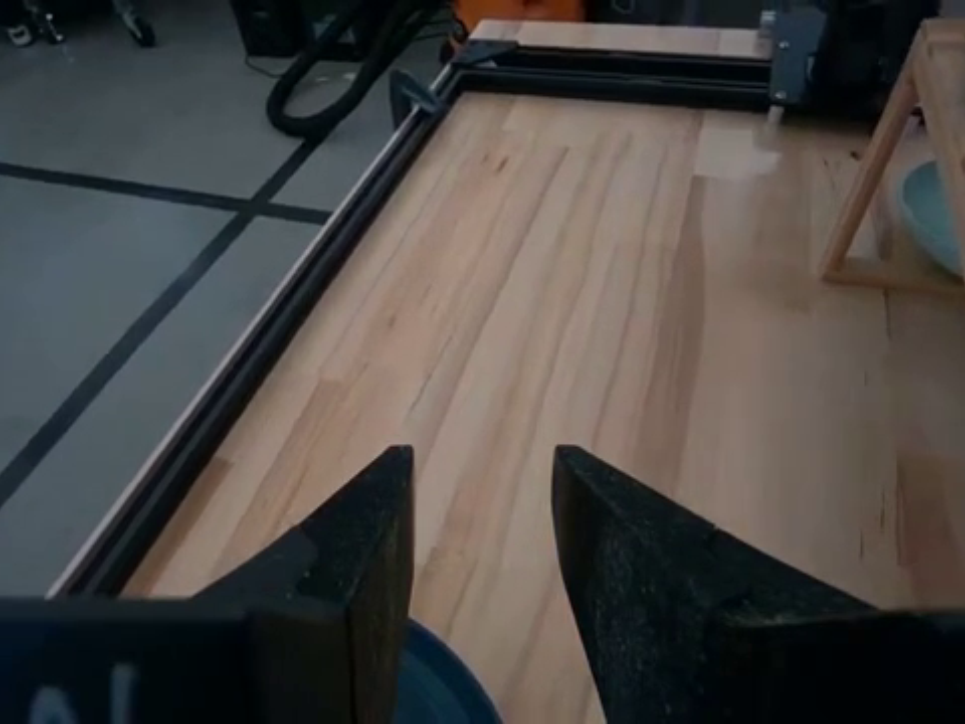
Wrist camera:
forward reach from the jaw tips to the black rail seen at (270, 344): 348 mm
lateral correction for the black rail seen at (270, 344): left
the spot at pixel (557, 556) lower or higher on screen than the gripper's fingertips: lower
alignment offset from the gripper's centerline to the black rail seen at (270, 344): left: 129 mm and down: 88 mm
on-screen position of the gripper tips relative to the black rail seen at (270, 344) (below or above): below
